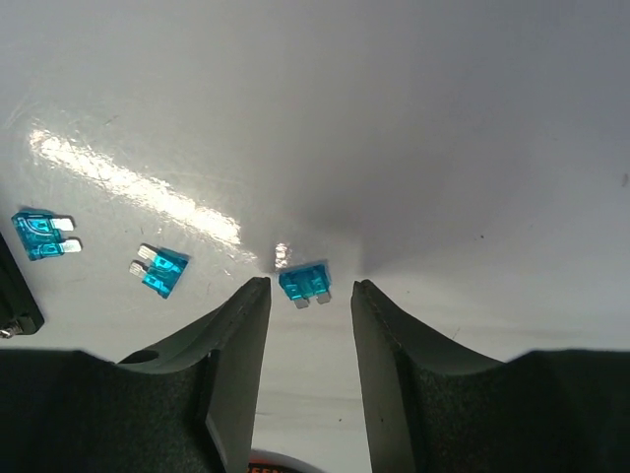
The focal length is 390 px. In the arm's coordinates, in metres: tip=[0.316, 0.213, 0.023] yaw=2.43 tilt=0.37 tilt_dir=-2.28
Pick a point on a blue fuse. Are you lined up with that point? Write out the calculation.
Blue fuse: pixel (167, 266)
Going straight down, the gripper lands at: (303, 278)
Gap right in the image ≈ -0.052 m
Gap up in the image ≈ 0.005 m
Image right, in the arm's axes = (cos(yaw), sin(yaw)) = (cos(2.43), sin(2.43)) = (-0.757, 0.653)
Image up, in the arm's axes = (-sin(yaw), cos(yaw)) = (-0.653, -0.757)
Move = gap right × image right + gap up × image up = -0.052 × (-0.757, 0.653) + 0.005 × (-0.653, -0.757) = (0.036, -0.038) m
Target = tip + move = (0.316, 0.213) + (0.036, -0.038) = (0.352, 0.175) m
Length of the move = √(0.036² + (-0.038)²) = 0.052 m
Lined up (within 0.02 m)? 0.052 ≥ 0.02, so no
